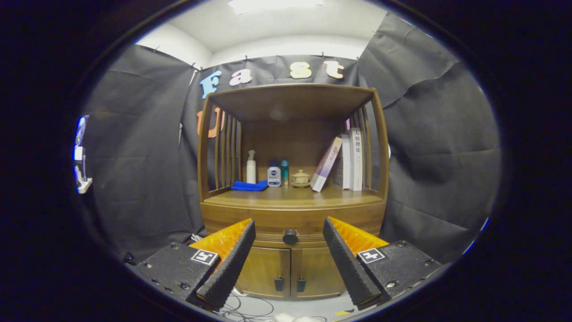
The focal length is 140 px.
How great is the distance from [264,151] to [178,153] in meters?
0.870

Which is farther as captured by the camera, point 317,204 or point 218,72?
point 218,72

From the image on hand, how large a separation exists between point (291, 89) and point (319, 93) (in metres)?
0.094

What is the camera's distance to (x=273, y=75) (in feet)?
3.274

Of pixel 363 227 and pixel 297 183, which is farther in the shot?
pixel 297 183

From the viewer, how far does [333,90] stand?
37.7 centimetres

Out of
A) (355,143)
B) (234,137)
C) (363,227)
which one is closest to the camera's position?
(363,227)

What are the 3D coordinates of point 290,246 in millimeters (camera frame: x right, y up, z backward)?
(2, -265, -333)

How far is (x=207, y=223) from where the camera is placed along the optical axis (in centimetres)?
35.2

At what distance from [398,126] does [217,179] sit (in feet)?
3.560

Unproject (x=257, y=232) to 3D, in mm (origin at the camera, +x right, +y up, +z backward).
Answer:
(-89, -218, -344)

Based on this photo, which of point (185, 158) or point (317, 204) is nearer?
point (317, 204)

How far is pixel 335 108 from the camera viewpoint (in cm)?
53.9

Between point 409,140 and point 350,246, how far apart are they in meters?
0.919

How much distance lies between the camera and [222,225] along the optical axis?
350 millimetres

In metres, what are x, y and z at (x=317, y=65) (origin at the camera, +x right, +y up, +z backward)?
(0.254, 1.011, -1.001)

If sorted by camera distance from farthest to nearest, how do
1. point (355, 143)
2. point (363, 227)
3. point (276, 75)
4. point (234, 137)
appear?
point (276, 75), point (234, 137), point (355, 143), point (363, 227)

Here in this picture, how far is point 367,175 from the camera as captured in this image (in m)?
0.486

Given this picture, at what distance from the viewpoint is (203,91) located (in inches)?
39.60

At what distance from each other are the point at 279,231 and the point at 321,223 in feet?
0.368

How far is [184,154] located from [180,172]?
192 mm

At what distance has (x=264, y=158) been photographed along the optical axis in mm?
736

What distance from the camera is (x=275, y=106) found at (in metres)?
0.532
